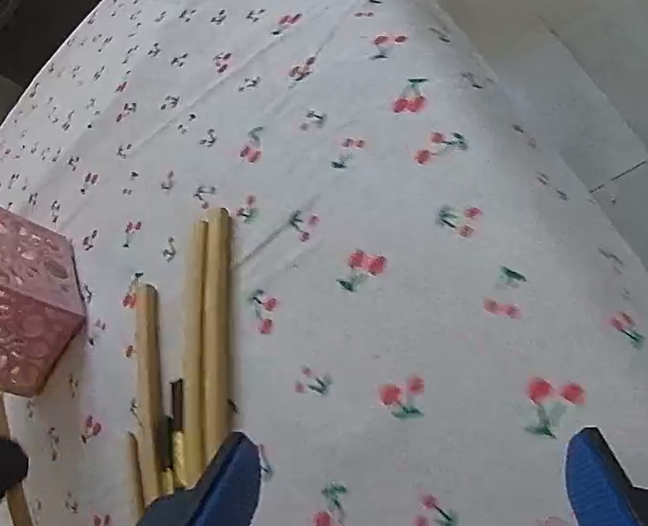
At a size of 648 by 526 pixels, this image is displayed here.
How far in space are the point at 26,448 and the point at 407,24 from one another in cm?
28.7

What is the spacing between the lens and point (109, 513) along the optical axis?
21.0 cm

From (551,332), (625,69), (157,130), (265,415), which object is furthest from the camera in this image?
(625,69)

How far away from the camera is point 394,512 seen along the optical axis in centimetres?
14.1

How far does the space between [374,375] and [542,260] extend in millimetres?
58

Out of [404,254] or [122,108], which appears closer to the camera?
[404,254]

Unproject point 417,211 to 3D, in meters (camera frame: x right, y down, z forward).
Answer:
(0.029, -0.016, 0.173)

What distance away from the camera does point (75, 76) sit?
0.42m

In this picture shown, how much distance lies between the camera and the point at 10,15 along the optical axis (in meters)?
0.79

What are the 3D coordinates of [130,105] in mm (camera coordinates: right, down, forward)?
(-118, -94, 318)

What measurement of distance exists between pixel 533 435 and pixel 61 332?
0.760ft

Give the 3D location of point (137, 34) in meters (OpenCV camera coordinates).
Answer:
(-0.135, -0.160, 0.361)

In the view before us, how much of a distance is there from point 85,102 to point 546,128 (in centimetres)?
37.2

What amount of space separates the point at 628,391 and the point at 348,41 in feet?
0.58

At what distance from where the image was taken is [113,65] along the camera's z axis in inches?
14.32

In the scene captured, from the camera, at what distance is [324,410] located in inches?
6.57

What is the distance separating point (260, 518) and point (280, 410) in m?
0.04

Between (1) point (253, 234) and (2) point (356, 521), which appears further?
(1) point (253, 234)

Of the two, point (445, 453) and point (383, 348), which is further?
point (383, 348)

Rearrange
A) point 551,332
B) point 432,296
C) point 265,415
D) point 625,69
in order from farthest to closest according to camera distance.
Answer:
point 625,69 → point 265,415 → point 432,296 → point 551,332

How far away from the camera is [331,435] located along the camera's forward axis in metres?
0.16

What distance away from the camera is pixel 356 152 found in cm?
19.9

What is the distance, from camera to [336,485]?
0.15 metres
